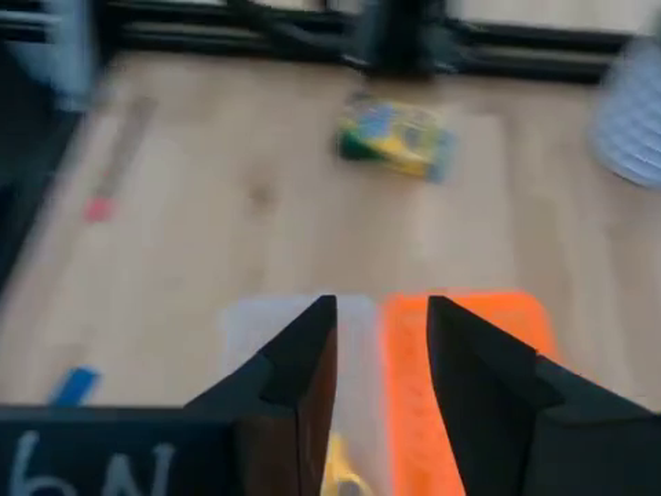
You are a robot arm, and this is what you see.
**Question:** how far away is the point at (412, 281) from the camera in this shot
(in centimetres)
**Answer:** I'd estimate 41.6 centimetres.

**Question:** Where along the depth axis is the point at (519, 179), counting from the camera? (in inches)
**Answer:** Around 18.3 inches.

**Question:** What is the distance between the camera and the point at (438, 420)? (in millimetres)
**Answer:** Somewhere near 355 millimetres.

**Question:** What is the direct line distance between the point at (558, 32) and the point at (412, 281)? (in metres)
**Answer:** Approximately 0.368 metres.

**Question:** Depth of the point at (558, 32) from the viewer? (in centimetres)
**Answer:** Looks like 52.7 centimetres.

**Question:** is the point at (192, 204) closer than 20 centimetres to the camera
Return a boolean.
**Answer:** false

